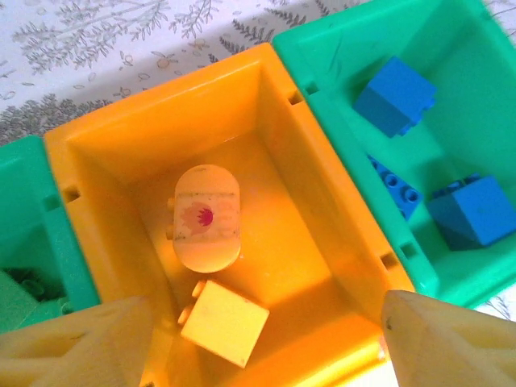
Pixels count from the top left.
(1) If the orange bin near (121, 145) slid sideways at a constant speed, which way, right or left, would get it out of the photo later?
Solution: right
(2) If the two vertical halves of the frame changed places, would the part of the orange bin near (121, 145) be found to the right of the centre line?
Solution: yes
